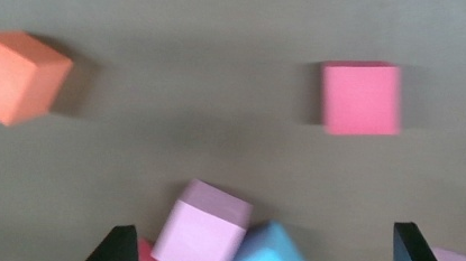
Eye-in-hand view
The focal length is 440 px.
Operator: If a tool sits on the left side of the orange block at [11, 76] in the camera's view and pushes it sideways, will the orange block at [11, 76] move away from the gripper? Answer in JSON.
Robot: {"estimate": "no"}
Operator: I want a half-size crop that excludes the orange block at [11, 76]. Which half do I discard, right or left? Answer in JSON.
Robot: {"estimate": "left"}
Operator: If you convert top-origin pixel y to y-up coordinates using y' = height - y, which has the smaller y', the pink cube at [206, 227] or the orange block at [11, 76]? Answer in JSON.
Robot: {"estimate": "the pink cube"}
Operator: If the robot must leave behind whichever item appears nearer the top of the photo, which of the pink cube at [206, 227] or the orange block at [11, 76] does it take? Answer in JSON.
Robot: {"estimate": "the pink cube"}
